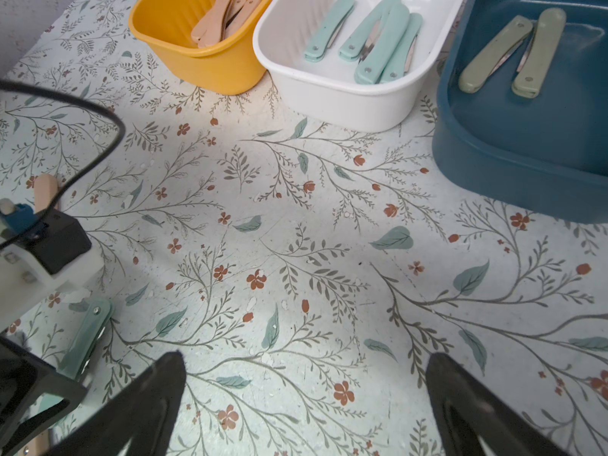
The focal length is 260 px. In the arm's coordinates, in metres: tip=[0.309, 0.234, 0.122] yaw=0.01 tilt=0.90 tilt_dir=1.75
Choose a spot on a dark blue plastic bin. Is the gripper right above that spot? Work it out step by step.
Dark blue plastic bin: at (571, 154)
Spot straight below the gripper: (336, 357)
Error right in the image ≈ 0.200 m
Error up in the image ≈ 0.145 m
Image right, in the arm's axes = (cos(yaw), sin(yaw)) = (cos(0.01), sin(0.01)) = (1.000, 0.010)
Image up, in the arm's axes = (-sin(yaw), cos(yaw)) = (-0.010, 1.000)
Move = error right * image right + error up * image up = 0.200 * (1.000, 0.010) + 0.145 * (-0.010, 1.000) = (0.199, 0.147) m
Goal = tip + move = (0.309, 0.234) + (0.199, 0.147) = (0.508, 0.381) m
Distance to move = sqrt(0.199^2 + 0.147^2) = 0.247 m
Lined up (within 0.02 m)? 0.247 >= 0.02, so no
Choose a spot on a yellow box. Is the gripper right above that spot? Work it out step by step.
Yellow box: at (224, 68)
Spot straight below the gripper: (336, 357)
Error right in the image ≈ -0.102 m
Error up in the image ≈ 0.252 m
Image right, in the arm's axes = (cos(yaw), sin(yaw)) = (cos(0.01), sin(0.01)) = (1.000, 0.010)
Image up, in the arm's axes = (-sin(yaw), cos(yaw)) = (-0.010, 1.000)
Move = error right * image right + error up * image up = -0.102 * (1.000, 0.010) + 0.252 * (-0.010, 1.000) = (-0.105, 0.251) m
Goal = tip + move = (0.309, 0.234) + (-0.105, 0.251) = (0.204, 0.485) m
Distance to move = sqrt((-0.105)^2 + 0.251^2) = 0.272 m
Lined up (within 0.02 m)? 0.272 >= 0.02, so no
